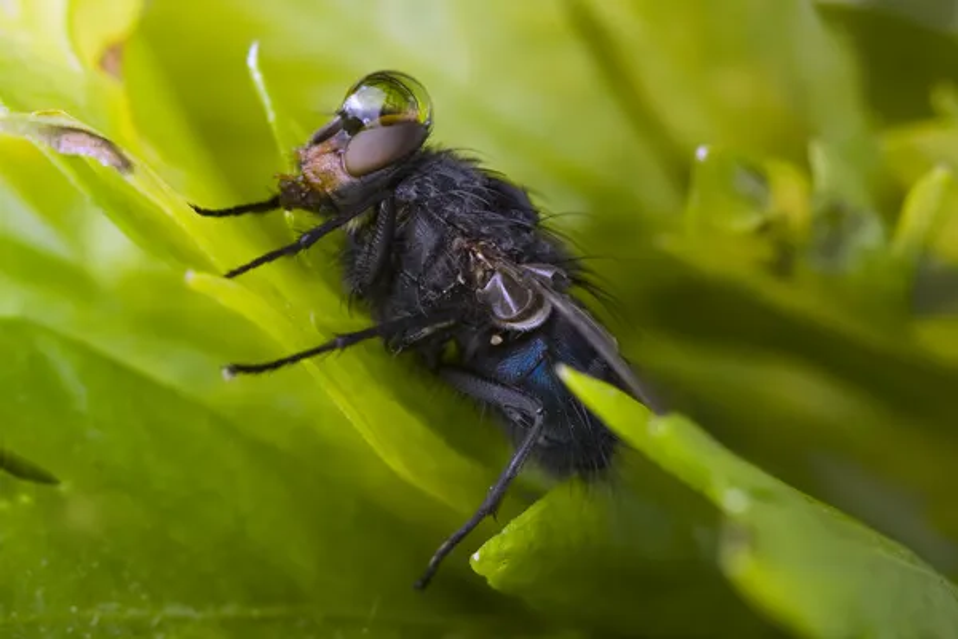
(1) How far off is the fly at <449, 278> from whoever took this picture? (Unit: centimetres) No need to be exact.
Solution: 4 centimetres.
